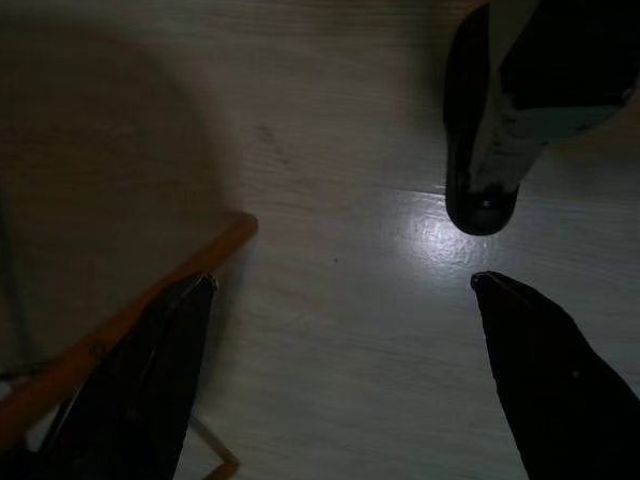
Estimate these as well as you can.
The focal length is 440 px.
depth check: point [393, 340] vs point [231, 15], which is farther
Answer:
Point [393, 340]
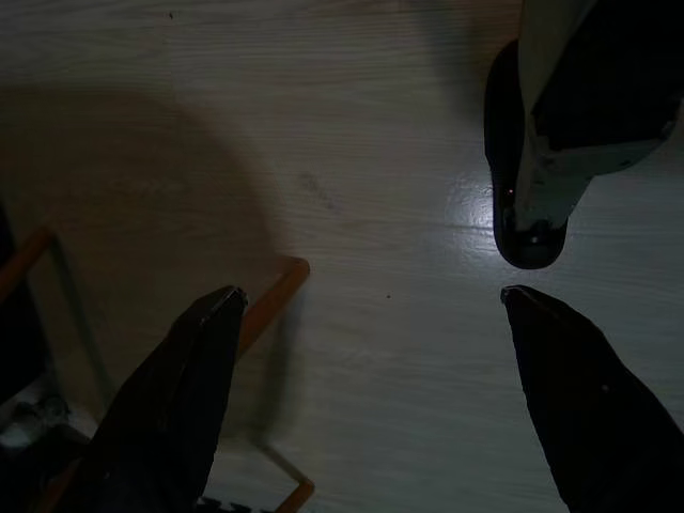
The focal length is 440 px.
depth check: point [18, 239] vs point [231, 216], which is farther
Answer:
Point [18, 239]
